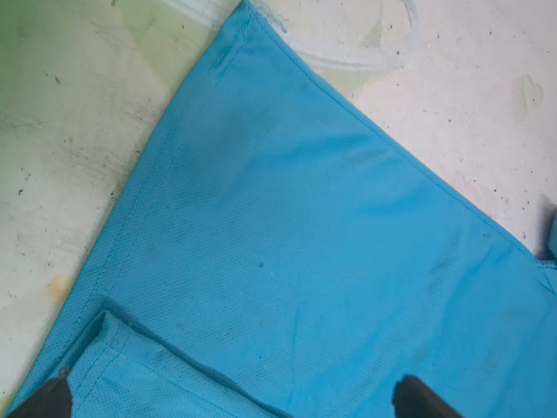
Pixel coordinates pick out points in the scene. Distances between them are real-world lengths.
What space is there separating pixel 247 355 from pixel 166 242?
81 millimetres

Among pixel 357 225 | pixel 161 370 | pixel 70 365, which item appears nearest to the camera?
pixel 70 365

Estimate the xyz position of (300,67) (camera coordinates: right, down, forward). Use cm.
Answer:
(1.3, -8.7, 22.5)

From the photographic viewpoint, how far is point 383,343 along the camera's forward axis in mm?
251

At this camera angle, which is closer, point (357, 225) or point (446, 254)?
point (357, 225)

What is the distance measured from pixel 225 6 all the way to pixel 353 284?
0.189 metres

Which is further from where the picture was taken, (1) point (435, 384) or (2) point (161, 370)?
(1) point (435, 384)

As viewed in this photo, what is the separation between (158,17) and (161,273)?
134 millimetres

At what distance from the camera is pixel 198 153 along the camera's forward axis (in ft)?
0.614

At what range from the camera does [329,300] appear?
0.753 feet

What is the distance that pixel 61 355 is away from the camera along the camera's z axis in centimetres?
15.0

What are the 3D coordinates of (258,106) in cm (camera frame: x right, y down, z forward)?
(-1.4, -6.0, 20.7)

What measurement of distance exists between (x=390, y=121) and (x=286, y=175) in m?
0.103

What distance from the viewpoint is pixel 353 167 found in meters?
0.243

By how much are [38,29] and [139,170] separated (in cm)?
8.0

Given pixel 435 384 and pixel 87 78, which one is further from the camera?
pixel 435 384

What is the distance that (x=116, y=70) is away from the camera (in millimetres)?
168

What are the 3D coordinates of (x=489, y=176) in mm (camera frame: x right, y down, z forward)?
(185, -27, 326)

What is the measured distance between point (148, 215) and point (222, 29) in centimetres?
11.3

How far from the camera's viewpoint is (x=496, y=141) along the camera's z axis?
1.091ft

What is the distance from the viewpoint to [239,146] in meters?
0.200

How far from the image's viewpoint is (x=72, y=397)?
0.150 metres

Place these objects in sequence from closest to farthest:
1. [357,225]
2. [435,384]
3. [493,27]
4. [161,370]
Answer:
1. [161,370]
2. [357,225]
3. [435,384]
4. [493,27]
